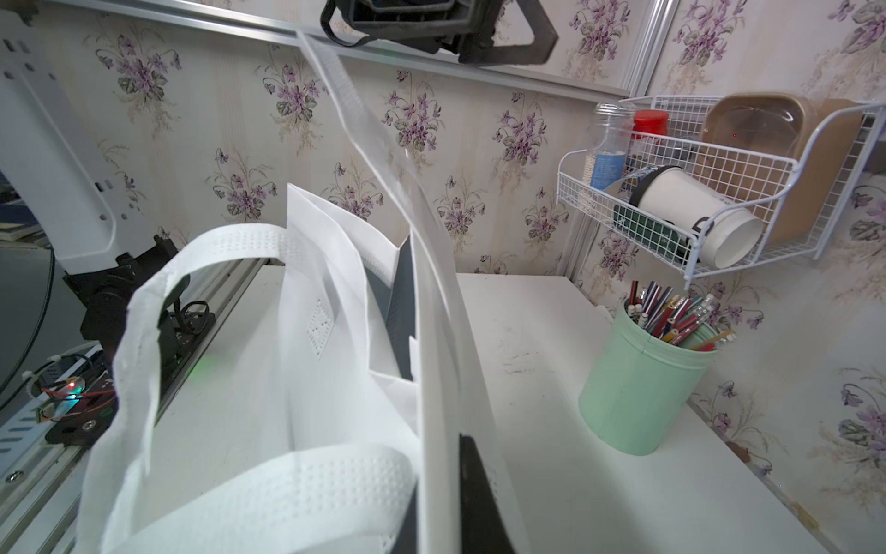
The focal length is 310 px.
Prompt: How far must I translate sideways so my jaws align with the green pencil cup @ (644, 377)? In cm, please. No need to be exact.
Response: 22 right

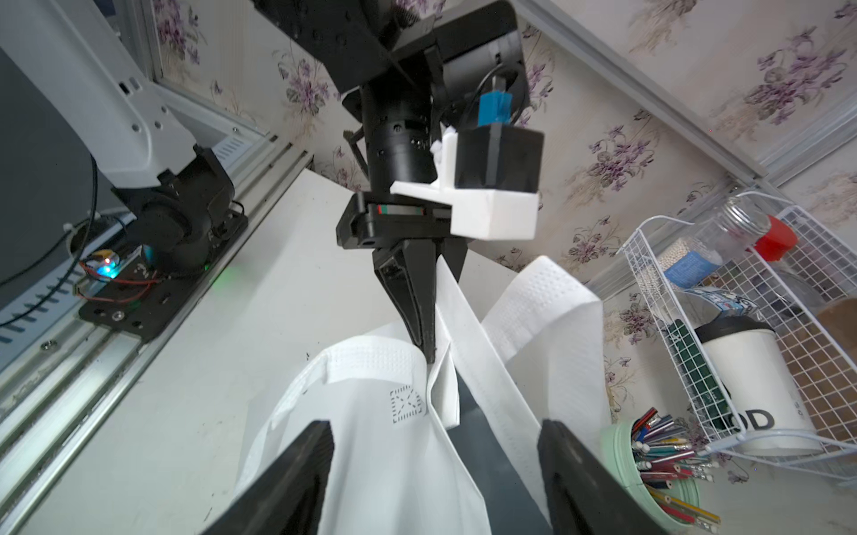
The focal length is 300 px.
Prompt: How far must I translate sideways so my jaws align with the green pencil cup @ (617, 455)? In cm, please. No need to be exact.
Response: 22 right

